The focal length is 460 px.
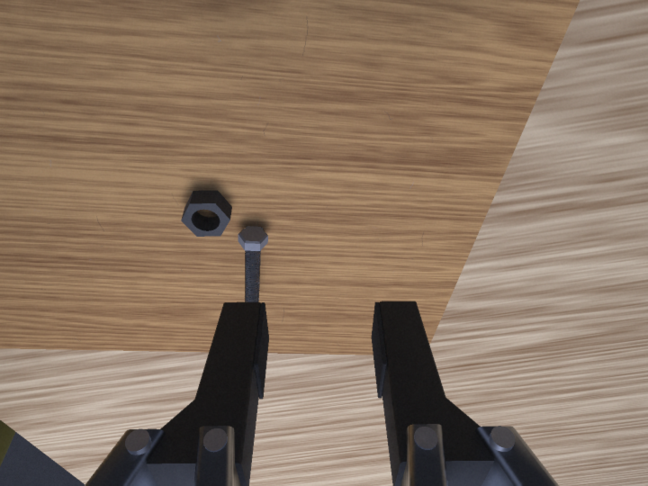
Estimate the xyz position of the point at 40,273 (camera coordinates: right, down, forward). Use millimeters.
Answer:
(-148, 16, 242)

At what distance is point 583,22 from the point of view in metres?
0.175

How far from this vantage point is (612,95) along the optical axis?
19.6 centimetres

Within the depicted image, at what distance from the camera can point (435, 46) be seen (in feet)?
0.574

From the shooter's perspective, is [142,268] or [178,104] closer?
[178,104]

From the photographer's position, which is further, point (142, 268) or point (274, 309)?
point (274, 309)

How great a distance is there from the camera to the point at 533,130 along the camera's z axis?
0.204 m

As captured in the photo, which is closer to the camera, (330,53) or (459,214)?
(330,53)

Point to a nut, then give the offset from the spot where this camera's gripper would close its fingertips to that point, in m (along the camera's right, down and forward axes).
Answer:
(207, 222), offset (-0.054, -0.031, 0.093)

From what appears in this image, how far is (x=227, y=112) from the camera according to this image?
0.188 meters

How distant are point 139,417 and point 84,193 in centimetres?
21.1

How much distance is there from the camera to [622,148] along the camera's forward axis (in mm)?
213

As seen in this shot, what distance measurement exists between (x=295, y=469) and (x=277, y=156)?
13.21 inches

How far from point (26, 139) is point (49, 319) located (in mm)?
120

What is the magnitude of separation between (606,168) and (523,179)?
39 mm

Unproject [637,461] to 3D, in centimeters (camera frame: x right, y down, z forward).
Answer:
(31.1, 21.7, 46.1)

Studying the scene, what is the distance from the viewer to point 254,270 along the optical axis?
23.5 centimetres

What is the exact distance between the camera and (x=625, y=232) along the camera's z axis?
250mm

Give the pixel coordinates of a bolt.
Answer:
[252,264]
